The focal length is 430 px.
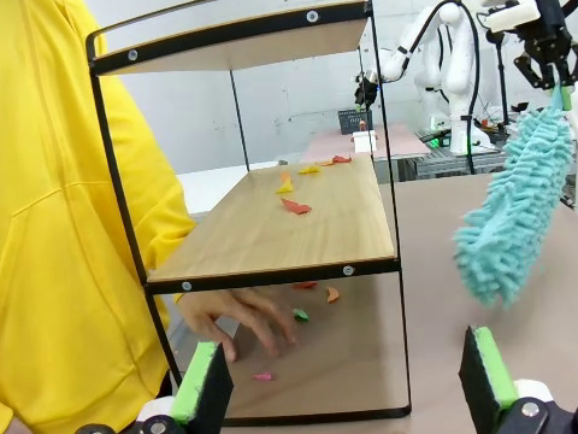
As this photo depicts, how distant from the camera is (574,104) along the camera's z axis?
81.4 centimetres

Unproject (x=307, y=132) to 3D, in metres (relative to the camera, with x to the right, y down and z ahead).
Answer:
(0.150, -0.705, 3.554)

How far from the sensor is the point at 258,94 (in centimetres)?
350.8

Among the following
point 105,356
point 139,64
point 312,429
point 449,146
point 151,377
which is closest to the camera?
point 139,64

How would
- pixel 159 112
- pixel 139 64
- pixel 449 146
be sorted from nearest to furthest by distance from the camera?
pixel 139 64 → pixel 449 146 → pixel 159 112

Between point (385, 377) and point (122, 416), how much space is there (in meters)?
0.32

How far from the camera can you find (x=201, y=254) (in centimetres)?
38.1

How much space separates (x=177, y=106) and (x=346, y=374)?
2.57m

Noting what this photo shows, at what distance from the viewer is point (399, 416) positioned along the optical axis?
355mm

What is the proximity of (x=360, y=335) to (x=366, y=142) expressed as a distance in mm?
1738

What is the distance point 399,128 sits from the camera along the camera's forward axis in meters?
2.56

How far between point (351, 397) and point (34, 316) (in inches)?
13.25

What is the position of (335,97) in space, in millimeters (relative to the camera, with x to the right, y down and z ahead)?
(371, -984, 3458)

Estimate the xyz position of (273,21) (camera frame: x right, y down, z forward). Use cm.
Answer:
(-1.1, -12.8, 26.6)

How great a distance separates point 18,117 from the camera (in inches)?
15.64

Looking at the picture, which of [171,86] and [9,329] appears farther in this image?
[171,86]

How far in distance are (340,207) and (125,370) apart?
12.62 inches

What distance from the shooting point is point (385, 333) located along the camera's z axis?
0.49 meters

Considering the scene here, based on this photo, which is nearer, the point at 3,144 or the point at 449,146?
the point at 3,144

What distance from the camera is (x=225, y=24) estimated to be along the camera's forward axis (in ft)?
0.88

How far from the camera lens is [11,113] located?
387 mm

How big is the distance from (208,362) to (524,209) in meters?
0.39

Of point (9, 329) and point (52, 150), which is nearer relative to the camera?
point (9, 329)
